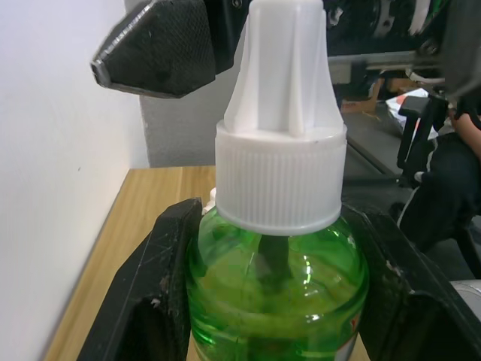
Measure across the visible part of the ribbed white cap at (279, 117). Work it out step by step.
True size ~ 2.4 cm
Opposite edges: (225, 117), (340, 117)
Apparent size = 340 - 225 = 115 px
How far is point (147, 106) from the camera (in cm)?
63.5
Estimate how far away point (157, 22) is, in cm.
7.4
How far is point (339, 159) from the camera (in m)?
0.061
